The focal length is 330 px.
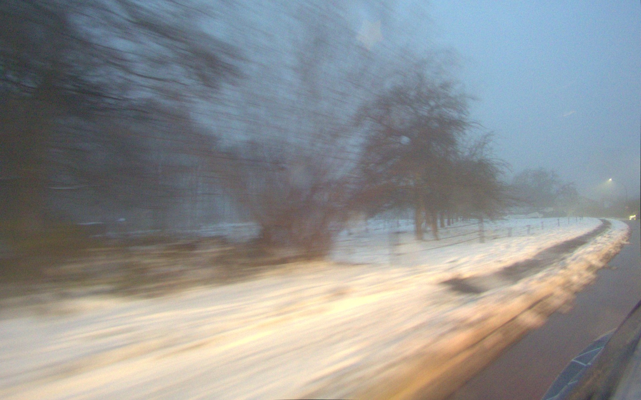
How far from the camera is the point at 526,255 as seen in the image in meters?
8.50

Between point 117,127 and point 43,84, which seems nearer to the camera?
point 117,127

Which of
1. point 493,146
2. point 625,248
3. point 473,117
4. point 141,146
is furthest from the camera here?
point 493,146

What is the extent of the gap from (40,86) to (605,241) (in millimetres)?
15051

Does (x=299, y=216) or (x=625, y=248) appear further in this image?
(x=625, y=248)

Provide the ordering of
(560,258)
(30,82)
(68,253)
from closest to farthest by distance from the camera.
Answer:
(30,82) → (68,253) → (560,258)

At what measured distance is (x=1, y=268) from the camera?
4221mm

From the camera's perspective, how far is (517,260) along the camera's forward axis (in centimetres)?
798

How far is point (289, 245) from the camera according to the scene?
6.39 m

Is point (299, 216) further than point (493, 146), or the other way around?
point (493, 146)

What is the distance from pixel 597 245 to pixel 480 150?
12445mm

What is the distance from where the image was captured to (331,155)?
603 centimetres

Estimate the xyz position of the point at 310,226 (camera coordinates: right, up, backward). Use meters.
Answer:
(-0.10, -0.54, -6.15)

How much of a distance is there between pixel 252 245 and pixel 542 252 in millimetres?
7891

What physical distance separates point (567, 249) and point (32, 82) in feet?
40.1

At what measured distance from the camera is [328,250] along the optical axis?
13.1 meters

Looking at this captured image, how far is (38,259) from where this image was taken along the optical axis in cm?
446

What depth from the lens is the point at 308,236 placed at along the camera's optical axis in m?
6.17

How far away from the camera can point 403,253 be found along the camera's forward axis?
9.71 m

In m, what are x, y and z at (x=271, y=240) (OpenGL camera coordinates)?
(-0.85, -0.81, -6.36)

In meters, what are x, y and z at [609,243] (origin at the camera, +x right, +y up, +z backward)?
(9.04, -1.41, -10.22)

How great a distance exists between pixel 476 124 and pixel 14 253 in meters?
14.9

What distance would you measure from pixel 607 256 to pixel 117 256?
37.6 ft
